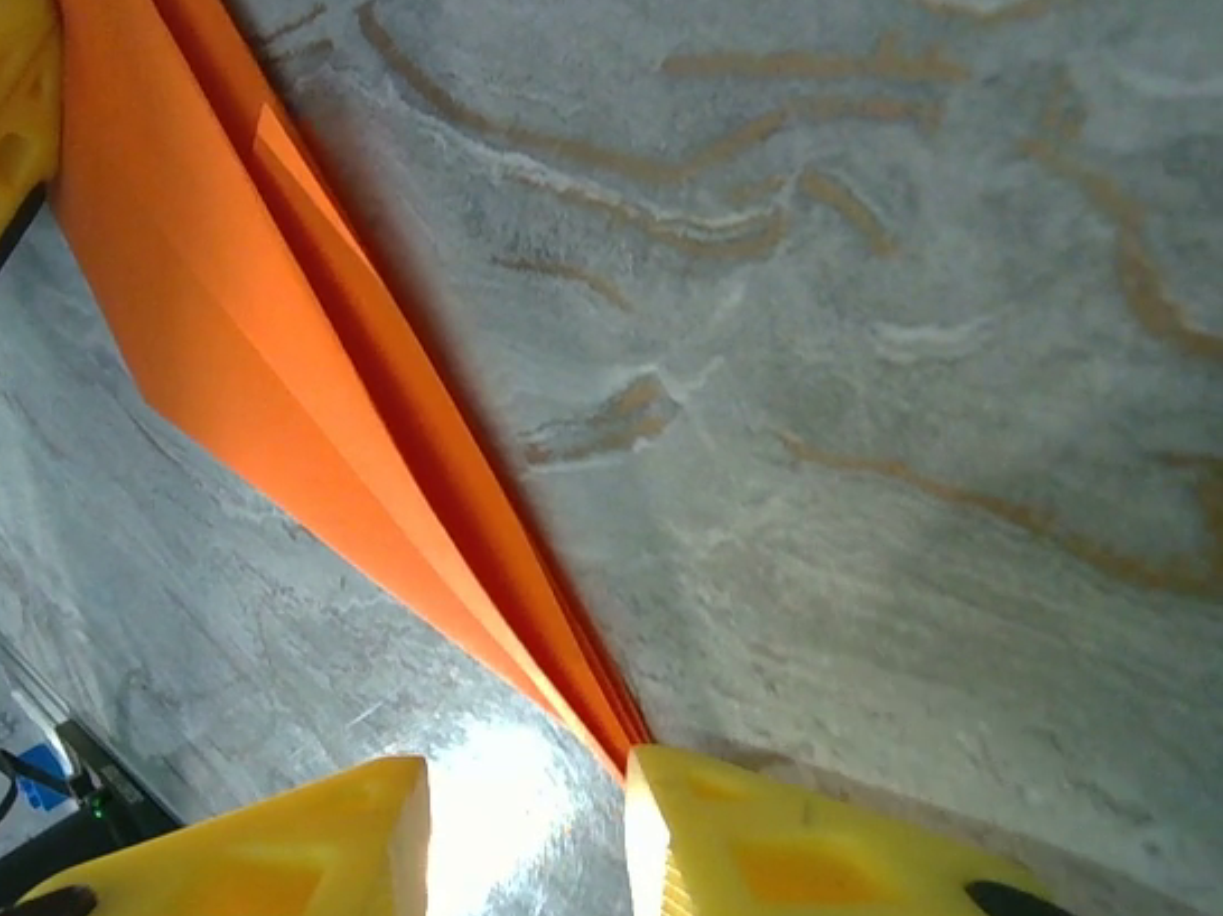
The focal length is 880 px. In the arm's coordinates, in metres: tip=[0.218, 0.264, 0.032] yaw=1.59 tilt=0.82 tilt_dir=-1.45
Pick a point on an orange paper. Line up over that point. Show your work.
Orange paper: at (260, 328)
Where the gripper would land: (636, 710)
Error right in the image ~ -0.070 m
Error up in the image ~ 0.030 m
Image right, in the arm's axes = (cos(yaw), sin(yaw)) = (cos(1.59), sin(1.59)) = (-0.019, 1.000)
Image up, in the arm's axes = (-sin(yaw), cos(yaw)) = (-1.000, -0.019)
Move = error right * image right + error up * image up = -0.070 * (-0.019, 1.000) + 0.030 * (-1.000, -0.019) = (-0.029, -0.071) m
Target = tip + move = (0.218, 0.264) + (-0.029, -0.071) = (0.189, 0.193) m
Distance to move = sqrt((-0.029)**2 + (-0.071)**2) = 0.077 m
Lined up to begin with (within 0.02 m)? 0.077 >= 0.02, so no
